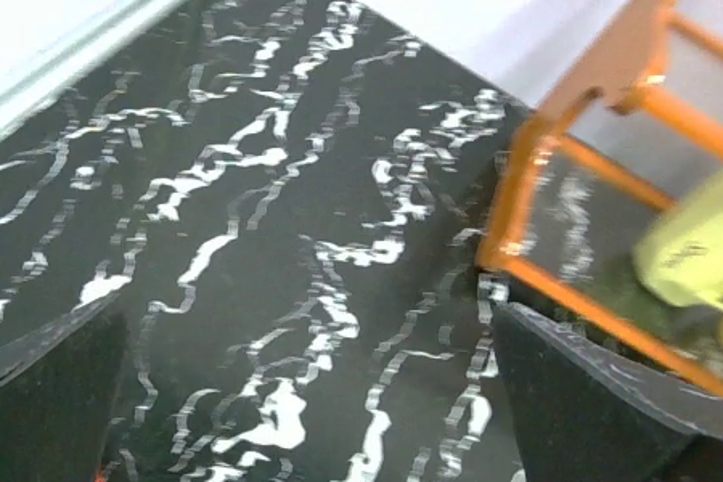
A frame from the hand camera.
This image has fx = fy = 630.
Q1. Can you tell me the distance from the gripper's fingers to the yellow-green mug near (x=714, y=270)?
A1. ~16 in.

